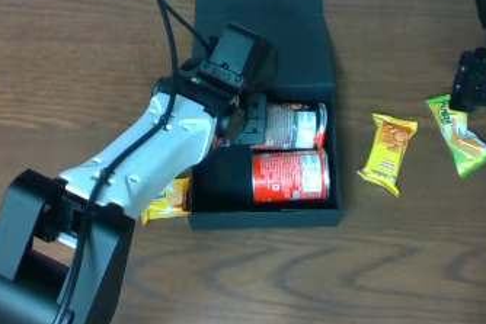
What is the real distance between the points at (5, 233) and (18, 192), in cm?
3.1
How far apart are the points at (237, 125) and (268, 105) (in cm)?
13.5
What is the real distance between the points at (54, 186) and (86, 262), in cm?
6.2
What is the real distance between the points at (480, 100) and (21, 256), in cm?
48.5
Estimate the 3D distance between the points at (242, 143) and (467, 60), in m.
0.282
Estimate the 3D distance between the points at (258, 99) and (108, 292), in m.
0.387
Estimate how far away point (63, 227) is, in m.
0.505
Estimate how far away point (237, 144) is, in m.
0.823
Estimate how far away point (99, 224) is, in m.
0.464
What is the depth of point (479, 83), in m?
0.713
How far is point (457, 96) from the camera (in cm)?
74.4
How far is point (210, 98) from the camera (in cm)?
63.6
